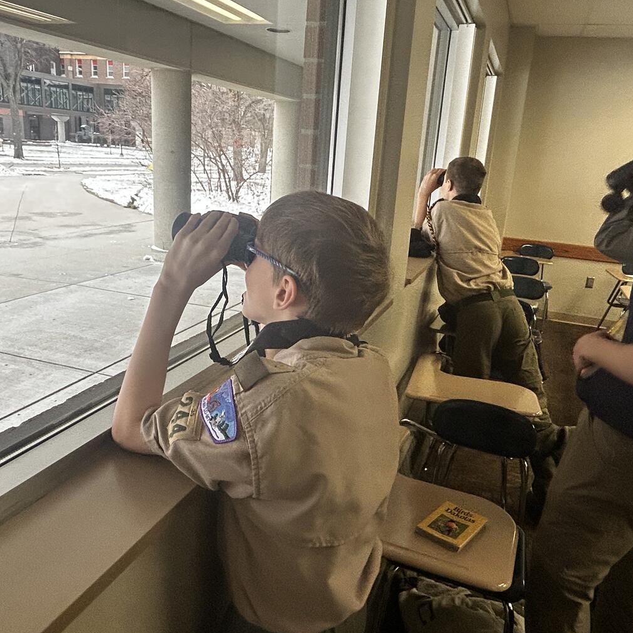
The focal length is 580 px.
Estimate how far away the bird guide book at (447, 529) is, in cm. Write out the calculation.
Edge pixels: (416, 529), (487, 519)
Real size ~ 16.2 cm
Size in pixels = sqrt((487 - 416)**2 + (529 - 519)**2) = 72 px
Distance from the camera = focal length * real size / size in pixels = 580 * 16.2 / 72 = 130.5 cm
